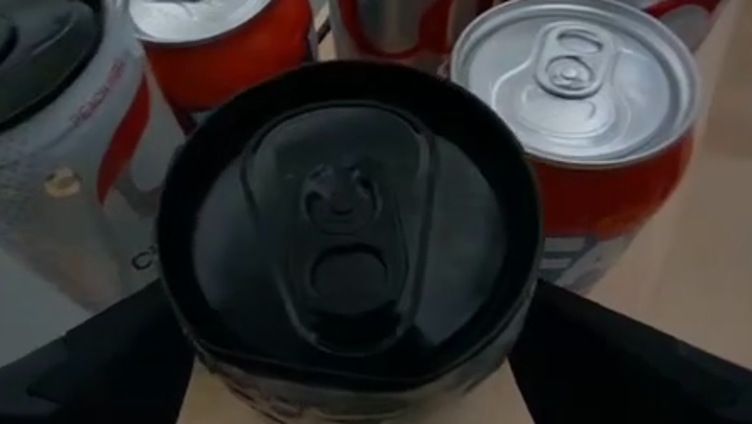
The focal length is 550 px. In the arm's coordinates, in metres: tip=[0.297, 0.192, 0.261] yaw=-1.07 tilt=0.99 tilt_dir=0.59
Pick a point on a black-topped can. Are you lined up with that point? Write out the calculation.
Black-topped can: at (344, 248)
Spot straight below the gripper: (355, 297)
Offset right in the image ≈ 0.000 m
Offset up in the image ≈ -0.007 m, after correcting for the viewing angle (in raw pixels, the point is above the landing spot)
Image right, in the arm's axes = (cos(yaw), sin(yaw)) = (cos(-1.07), sin(-1.07)) = (0.480, -0.877)
Image up, in the arm's axes = (-sin(yaw), cos(yaw)) = (0.877, 0.480)
Move = offset right × image right + offset up × image up = 0.000 × (0.480, -0.877) + (-0.007) × (0.877, 0.480) = (-0.006, -0.003) m
New position = tip + move = (0.297, 0.192) + (-0.006, -0.003) = (0.291, 0.189) m
Length of the move = √((-0.006)² + (-0.003)²) = 0.007 m
Lined up (within 0.02 m)? 0.007 < 0.02, so yes
